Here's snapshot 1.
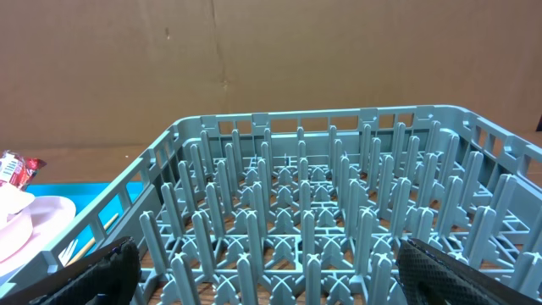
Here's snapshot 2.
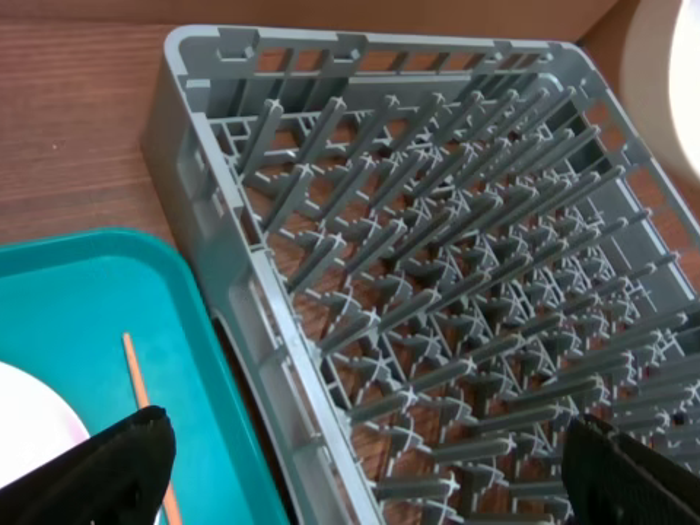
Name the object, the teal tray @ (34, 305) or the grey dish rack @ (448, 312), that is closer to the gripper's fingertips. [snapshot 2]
the teal tray

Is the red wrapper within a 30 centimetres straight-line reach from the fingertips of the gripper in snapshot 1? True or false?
false

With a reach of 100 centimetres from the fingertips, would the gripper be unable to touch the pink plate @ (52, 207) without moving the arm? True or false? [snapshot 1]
false

